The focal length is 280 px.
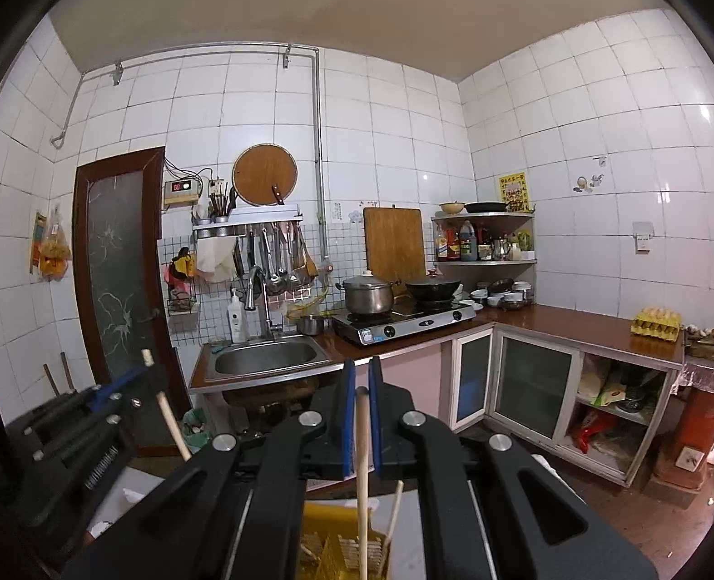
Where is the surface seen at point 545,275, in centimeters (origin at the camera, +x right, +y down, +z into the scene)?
(129.9, -9.9, 161.2)

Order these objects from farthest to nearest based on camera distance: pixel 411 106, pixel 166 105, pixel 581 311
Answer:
1. pixel 411 106
2. pixel 581 311
3. pixel 166 105

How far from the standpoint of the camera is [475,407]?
1478 mm

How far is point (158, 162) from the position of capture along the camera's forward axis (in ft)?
3.767

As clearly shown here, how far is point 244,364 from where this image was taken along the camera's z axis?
1.105 m

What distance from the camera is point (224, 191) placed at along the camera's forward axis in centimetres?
131.6

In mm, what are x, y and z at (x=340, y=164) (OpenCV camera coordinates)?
(-103, -772, 1597)

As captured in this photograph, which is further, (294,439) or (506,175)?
(506,175)

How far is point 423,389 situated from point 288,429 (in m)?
1.416

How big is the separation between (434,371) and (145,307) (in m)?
1.609

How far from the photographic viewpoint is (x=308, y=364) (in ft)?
3.480

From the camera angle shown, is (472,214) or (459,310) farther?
(472,214)

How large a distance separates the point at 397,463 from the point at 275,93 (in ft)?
6.220

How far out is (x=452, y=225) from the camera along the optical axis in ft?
6.183

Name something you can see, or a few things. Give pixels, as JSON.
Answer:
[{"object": "yellow basket", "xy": [327, 552]}, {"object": "wooden chopstick", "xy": [362, 470]}]

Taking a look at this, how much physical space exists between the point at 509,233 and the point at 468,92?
1.336 m

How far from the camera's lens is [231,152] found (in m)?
1.326

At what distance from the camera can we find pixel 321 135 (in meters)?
1.509
